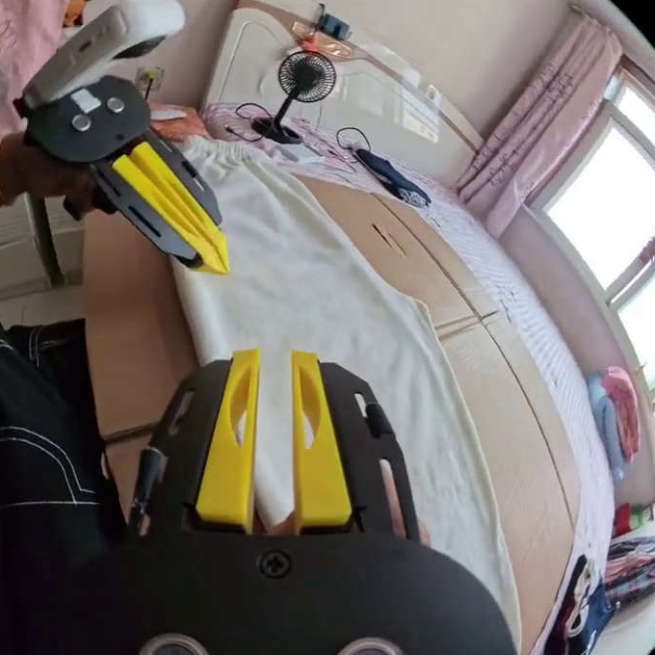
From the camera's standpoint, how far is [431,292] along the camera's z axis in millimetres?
806

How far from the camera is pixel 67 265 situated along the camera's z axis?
3.005 ft

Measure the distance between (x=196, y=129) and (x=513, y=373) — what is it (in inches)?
61.07

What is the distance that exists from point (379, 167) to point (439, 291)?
1073 mm

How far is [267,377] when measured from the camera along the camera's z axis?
0.348m

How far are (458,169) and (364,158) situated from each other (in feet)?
5.909

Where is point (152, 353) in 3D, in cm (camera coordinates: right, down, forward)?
(-22.4, 3.0, 30.0)

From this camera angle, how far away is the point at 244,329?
37.1 cm

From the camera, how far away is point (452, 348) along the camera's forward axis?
0.680 meters

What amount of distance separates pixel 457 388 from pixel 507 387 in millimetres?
361

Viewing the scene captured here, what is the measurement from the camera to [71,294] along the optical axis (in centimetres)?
96.8

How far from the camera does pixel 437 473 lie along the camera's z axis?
396 mm

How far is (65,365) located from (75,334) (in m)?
0.054

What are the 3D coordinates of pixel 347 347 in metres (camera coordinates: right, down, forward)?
(0.033, 0.032, 0.454)

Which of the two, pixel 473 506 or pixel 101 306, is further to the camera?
pixel 473 506

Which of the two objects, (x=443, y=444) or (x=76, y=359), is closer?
(x=76, y=359)

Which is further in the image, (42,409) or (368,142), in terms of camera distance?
(368,142)

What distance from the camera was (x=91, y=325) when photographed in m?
0.279

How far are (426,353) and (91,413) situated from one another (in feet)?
1.918

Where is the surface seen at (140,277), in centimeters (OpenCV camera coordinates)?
(-28.7, -8.6, 35.5)

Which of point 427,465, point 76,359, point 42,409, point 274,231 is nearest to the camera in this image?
point 42,409

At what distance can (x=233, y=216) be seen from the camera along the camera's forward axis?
0.513m

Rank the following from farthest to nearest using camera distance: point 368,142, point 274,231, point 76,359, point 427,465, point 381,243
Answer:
point 368,142 > point 381,243 > point 274,231 > point 427,465 > point 76,359
